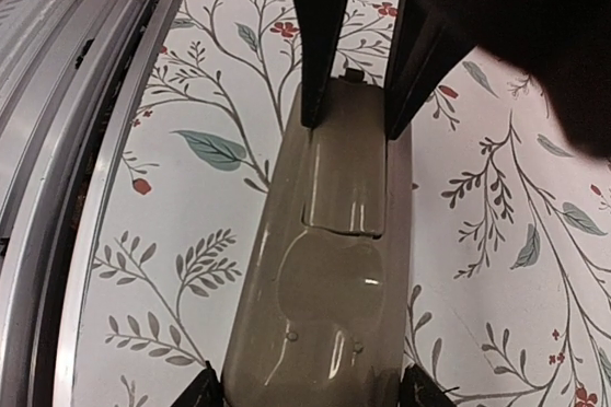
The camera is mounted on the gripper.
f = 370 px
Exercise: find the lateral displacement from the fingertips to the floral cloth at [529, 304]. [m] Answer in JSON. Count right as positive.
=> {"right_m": 0.087}
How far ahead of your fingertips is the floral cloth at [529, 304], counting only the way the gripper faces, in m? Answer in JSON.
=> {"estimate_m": 0.030}
